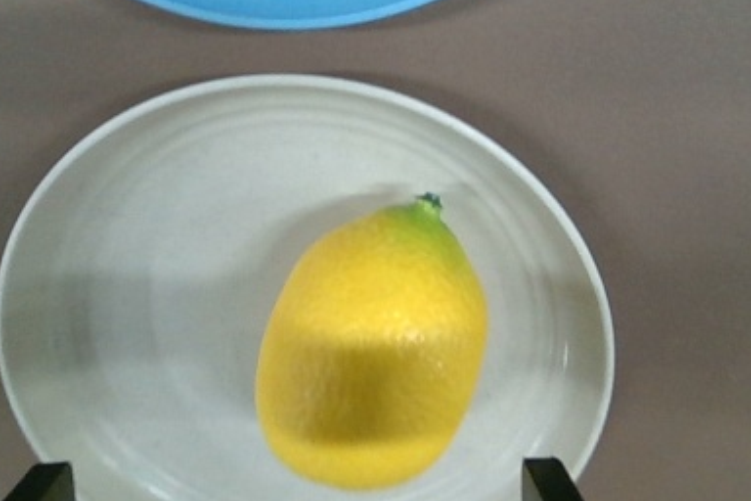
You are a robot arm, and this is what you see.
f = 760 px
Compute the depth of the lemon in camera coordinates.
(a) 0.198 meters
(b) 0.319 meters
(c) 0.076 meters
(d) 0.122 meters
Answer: a
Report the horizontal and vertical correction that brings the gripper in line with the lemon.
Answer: Right 0.017 meters; up 0.019 meters.
